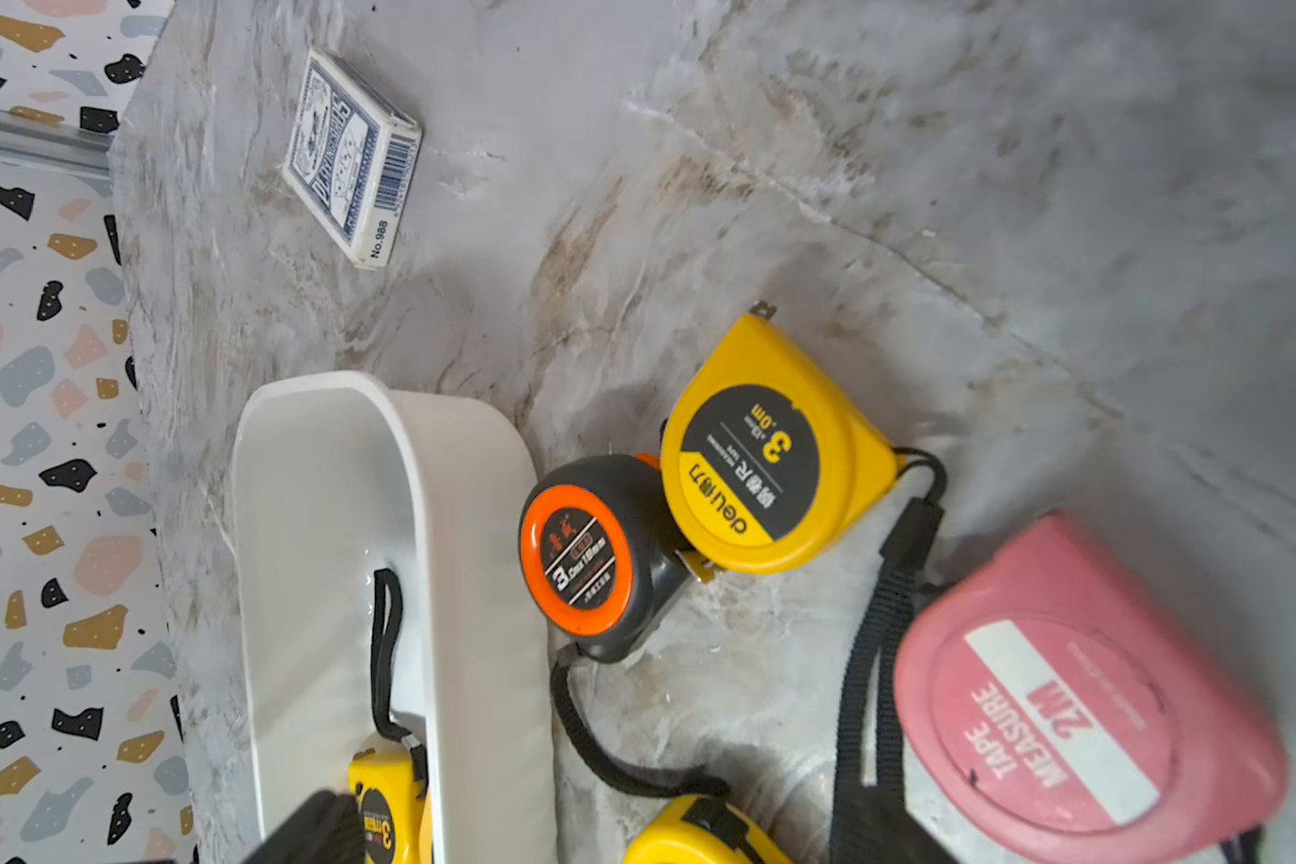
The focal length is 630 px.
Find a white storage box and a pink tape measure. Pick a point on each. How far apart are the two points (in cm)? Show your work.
White storage box: pixel (372, 477), depth ≈ 33.7 cm
Pink tape measure: pixel (1080, 728), depth ≈ 12.6 cm
Offset in the image plane ≈ 22.0 cm
Depth offset = 33.7 - 12.6 = 21.1 cm
Straight-line distance = √(offset in the image plane² + depth offset²) = √(22.0² + 21.1²) = 30.5 cm
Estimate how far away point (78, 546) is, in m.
0.65
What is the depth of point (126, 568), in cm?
67.4
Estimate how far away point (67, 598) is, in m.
0.64
